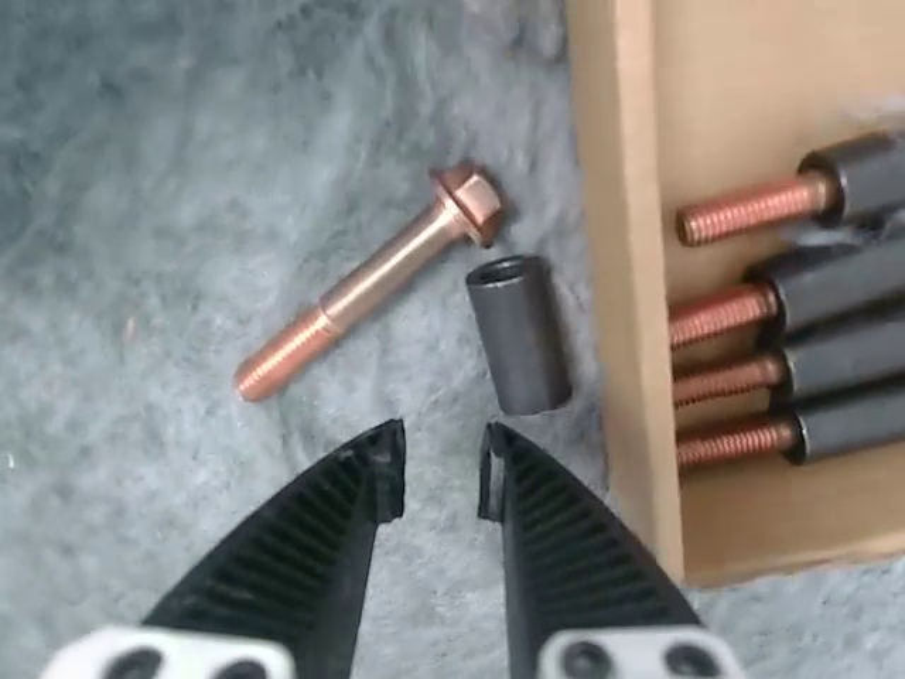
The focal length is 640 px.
Longest visible extent of the short black sleeve?
A: 0.148 m B: 0.037 m C: 0.073 m
B
Any idea how far the cardboard box at pixel (622, 283) is from the loose copper bolt at pixel (375, 283)?
A: 0.104 m B: 0.053 m
B
To pick up the short black sleeve, how wide is it across?
A: 0.079 m B: 0.018 m C: 0.038 m
B
distance from camera to the cardboard box?
A: 0.205 m B: 0.346 m C: 0.072 m D: 0.121 m
D
